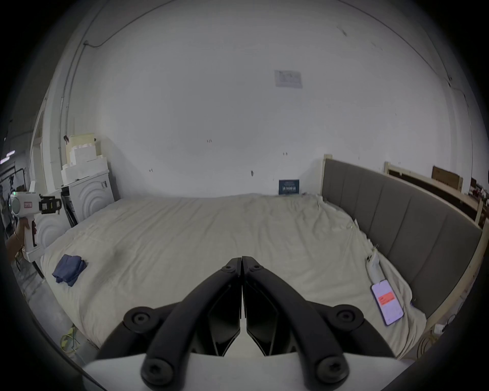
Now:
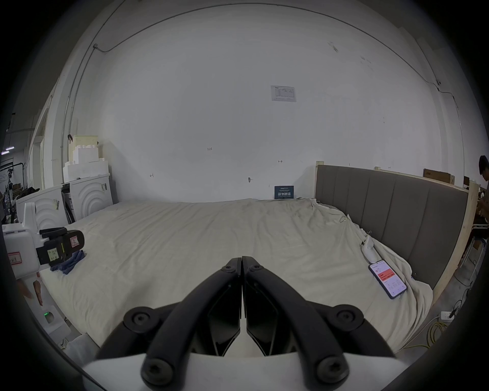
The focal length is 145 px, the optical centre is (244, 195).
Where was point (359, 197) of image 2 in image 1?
[369, 203]
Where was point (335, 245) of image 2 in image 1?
[339, 258]
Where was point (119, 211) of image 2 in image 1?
[120, 210]
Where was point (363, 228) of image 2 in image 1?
[370, 238]
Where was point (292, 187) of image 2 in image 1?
[297, 181]
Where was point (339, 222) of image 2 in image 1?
[346, 229]
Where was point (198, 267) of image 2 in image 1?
[195, 282]
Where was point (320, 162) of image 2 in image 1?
[328, 156]
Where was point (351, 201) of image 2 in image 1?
[360, 206]
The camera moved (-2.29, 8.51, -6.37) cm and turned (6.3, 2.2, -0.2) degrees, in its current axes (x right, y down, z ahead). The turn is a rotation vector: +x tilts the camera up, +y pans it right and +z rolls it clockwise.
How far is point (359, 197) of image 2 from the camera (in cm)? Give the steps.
In image 1: (369, 203)
Lens distortion: too large to triangulate
Depth by eye: about 56.7 cm
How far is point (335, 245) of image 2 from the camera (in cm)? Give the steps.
In image 1: (339, 258)
Lens distortion: too large to triangulate
Depth by eye: about 48.0 cm
